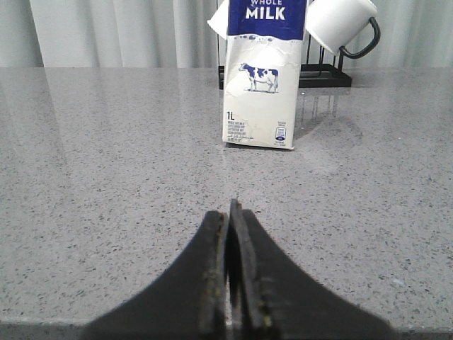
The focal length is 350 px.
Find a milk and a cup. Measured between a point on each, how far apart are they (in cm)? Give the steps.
Milk: at (265, 27), depth ≈ 31.7 cm
Cup: at (334, 21), depth ≈ 52.3 cm
Gap across the image ≈ 15.1 cm
Depth gap = 52.3 − 31.7 = 20.6 cm
Straight-line distance = √(gap across the image² + depth gap²) = √(15.1² + 20.6²) = 25.5 cm
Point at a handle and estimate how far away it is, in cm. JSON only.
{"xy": [354, 56], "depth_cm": 55.1}
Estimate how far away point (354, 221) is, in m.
0.254
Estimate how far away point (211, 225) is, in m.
0.106
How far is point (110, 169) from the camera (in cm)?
33.2
